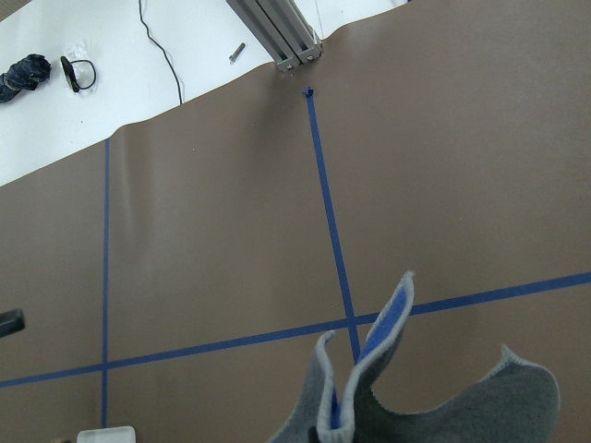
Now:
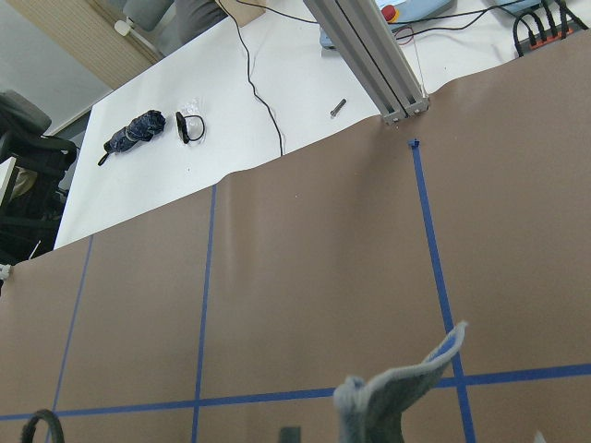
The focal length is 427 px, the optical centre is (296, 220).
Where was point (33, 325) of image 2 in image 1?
out of view
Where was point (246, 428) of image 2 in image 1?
[155, 385]
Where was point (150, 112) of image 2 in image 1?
[31, 56]
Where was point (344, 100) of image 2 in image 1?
[244, 44]
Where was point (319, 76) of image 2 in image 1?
[216, 16]
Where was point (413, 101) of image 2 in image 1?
[305, 47]
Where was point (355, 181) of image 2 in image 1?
[253, 132]
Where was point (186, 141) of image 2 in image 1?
[76, 90]
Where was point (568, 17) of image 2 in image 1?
out of view
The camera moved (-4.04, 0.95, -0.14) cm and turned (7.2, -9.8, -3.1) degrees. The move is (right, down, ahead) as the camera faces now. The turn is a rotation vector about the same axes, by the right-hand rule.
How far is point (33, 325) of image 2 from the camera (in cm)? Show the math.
In image 1: out of view, so can't triangulate
Estimated depth ~ 103.6 cm
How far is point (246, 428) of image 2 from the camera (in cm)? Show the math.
In image 1: (155, 385)
Lens distortion: small
Corrected for the turn = (155, 385) rotated by (-7.2, 9.8, 3.1) degrees = (217, 435)
Parallax in x = 217 - 246 = -29 px
Pixels from centre = 217 - 296 = -79 px
Depth = (focal length * move right - pixels from centre * move ahead) / parallax = (427 * (-4.04) - (-79) * (-0.14)) / (-29) = (-1725.08 - 11.06) / (-29) = -1736.14 / (-29) = 59.9 cm
